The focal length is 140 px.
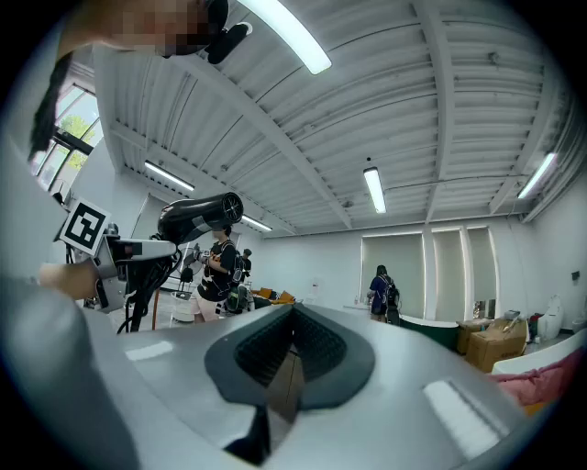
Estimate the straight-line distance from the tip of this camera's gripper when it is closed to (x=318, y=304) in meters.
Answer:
4.040

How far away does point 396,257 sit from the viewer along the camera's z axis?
9.716 ft

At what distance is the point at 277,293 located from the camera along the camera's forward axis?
14.902ft

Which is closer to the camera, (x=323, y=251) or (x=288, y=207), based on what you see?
(x=288, y=207)

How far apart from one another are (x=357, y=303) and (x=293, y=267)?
2.290 meters

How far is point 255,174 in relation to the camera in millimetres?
2463

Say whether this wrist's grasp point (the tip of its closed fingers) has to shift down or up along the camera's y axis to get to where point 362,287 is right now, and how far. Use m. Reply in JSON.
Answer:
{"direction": "down", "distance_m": 1.324}

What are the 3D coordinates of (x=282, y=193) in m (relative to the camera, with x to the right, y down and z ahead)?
(-0.225, -0.885, 2.935)

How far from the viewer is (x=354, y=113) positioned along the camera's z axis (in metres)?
1.181

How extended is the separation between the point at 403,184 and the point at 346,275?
2549 millimetres

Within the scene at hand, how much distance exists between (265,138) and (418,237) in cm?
394.4

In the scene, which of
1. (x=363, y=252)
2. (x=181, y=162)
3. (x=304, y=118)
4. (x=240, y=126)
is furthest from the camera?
(x=363, y=252)

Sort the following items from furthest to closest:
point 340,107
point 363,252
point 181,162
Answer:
point 363,252, point 181,162, point 340,107

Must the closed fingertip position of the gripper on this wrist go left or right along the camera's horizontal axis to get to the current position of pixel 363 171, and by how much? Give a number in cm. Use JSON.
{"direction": "right", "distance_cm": 93.4}

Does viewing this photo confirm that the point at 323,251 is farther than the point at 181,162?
Yes

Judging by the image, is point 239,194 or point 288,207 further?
point 288,207

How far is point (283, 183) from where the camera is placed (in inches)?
102.30

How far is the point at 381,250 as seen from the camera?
325.6 cm

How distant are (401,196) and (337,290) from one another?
2729 millimetres

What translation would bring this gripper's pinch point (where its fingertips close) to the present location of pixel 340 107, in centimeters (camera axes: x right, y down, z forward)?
(52.4, -142.8, 105.2)

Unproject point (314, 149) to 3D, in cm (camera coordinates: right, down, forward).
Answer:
(29.3, -119.4, 176.4)

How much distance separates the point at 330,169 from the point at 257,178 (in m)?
1.391

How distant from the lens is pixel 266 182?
8.657 ft

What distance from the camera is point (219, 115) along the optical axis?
134.9cm

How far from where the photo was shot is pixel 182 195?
3.570m

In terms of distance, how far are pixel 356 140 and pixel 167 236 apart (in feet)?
6.795

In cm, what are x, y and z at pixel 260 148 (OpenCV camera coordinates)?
(-50.0, -128.9, 186.3)
